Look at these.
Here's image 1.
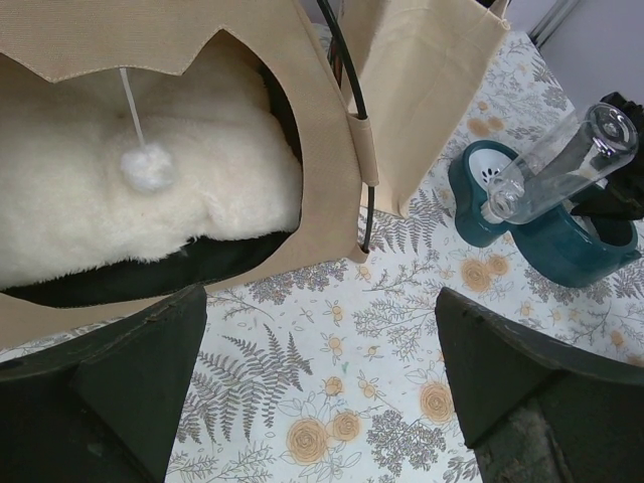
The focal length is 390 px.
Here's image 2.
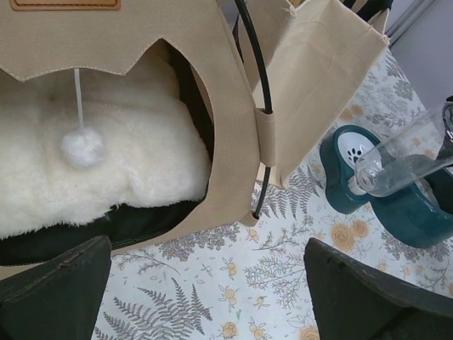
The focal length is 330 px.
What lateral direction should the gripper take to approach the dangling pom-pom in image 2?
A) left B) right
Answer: A
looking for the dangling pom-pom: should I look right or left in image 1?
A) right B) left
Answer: B
